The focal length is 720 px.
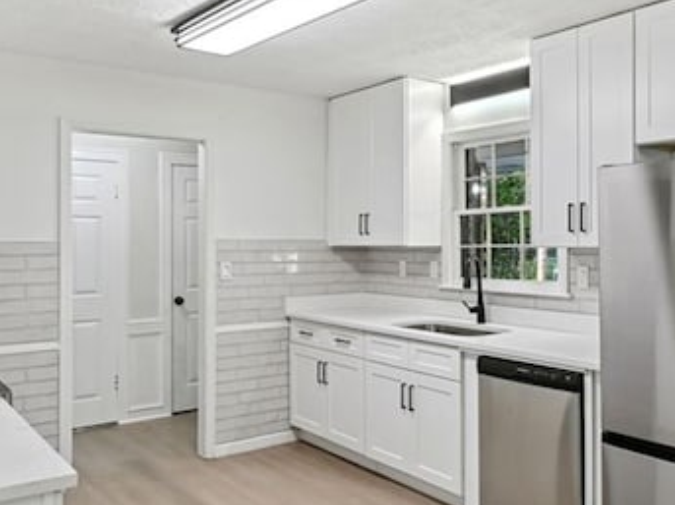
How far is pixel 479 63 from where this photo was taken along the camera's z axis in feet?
13.5

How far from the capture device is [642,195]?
8.18 ft

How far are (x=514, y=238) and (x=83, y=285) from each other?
3.37 meters

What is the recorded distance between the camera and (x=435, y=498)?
3.84 metres

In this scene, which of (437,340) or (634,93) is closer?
(634,93)

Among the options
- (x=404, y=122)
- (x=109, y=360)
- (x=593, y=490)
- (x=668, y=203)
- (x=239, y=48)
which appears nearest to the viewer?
(x=668, y=203)

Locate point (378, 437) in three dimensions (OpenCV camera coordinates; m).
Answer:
(0.25, 1.08, 4.17)

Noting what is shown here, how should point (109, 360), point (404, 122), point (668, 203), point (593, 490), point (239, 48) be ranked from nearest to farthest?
point (668, 203)
point (593, 490)
point (239, 48)
point (404, 122)
point (109, 360)

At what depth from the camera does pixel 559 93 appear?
342cm

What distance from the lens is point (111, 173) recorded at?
19.4 feet

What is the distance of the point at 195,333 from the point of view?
6227 mm

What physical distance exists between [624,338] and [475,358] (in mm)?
1057

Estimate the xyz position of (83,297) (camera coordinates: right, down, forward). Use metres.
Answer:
(-1.89, 0.35, 5.79)

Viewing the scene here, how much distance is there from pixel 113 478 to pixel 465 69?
3.24 m

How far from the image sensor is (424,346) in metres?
3.82

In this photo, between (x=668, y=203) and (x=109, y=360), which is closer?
(x=668, y=203)

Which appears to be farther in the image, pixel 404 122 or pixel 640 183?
pixel 404 122

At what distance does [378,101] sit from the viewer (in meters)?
4.76

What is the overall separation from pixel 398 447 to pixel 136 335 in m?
2.80

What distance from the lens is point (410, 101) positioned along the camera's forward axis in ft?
14.9

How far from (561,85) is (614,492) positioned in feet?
6.27

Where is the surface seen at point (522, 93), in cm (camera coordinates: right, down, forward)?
(108, -93, 411)

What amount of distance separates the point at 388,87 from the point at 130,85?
1.57 m
